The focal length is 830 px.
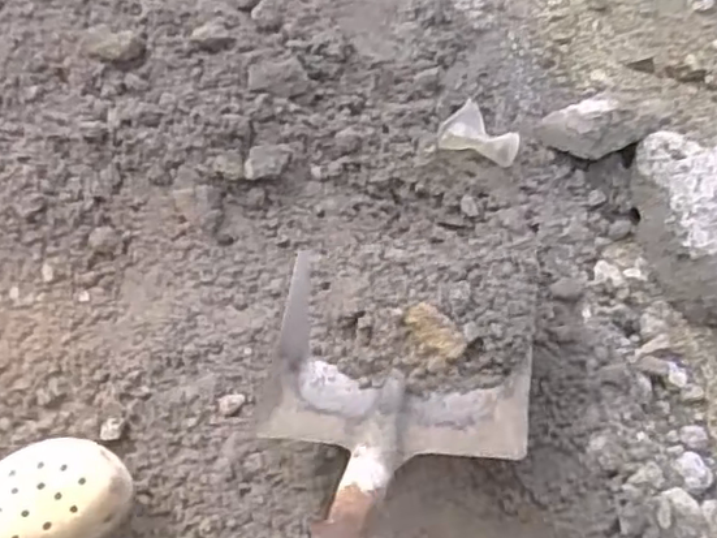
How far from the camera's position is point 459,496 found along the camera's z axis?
2.592ft

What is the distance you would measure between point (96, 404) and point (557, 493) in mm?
455

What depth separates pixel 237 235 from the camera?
0.926 meters

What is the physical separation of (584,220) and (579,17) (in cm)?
36.9

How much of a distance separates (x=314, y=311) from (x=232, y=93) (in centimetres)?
32.0

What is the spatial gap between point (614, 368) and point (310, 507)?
331 millimetres

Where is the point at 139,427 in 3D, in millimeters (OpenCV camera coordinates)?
(-215, 156, 807)

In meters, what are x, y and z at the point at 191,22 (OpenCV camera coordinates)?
(-0.212, -0.312, 1.051)

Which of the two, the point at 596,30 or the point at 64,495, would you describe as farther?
the point at 596,30

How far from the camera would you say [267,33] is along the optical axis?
3.415 ft

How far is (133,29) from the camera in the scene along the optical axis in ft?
3.393

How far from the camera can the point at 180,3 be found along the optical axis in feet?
3.496

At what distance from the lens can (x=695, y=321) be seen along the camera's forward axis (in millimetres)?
888

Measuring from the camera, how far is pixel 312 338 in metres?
0.791

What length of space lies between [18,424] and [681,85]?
0.902 metres

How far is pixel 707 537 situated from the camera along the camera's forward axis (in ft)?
2.422

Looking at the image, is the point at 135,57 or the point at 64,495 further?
the point at 135,57

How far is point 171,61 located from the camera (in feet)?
3.310

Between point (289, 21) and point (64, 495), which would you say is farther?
point (289, 21)

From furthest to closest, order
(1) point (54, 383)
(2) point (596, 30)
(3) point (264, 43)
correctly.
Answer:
(2) point (596, 30)
(3) point (264, 43)
(1) point (54, 383)

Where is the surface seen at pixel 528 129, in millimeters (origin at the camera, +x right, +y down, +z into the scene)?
(208, -170, 1019)

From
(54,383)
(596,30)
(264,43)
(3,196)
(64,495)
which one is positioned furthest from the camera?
(596,30)

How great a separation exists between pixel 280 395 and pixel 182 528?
0.155 meters
